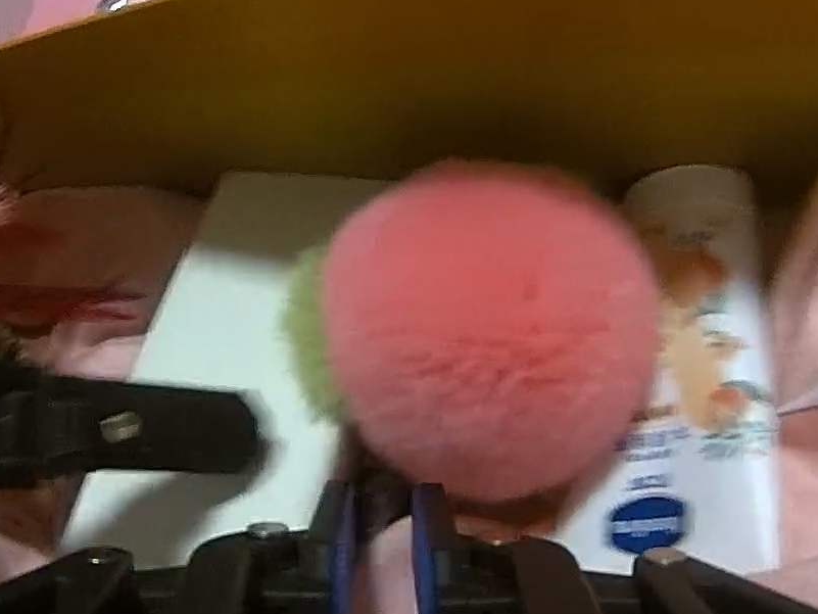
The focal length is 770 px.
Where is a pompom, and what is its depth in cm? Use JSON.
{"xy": [491, 328], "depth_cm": 15.2}
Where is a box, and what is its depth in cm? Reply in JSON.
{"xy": [399, 62], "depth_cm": 17.2}
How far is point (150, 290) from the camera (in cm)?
24.7
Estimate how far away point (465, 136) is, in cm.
19.9
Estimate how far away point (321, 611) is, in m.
0.092
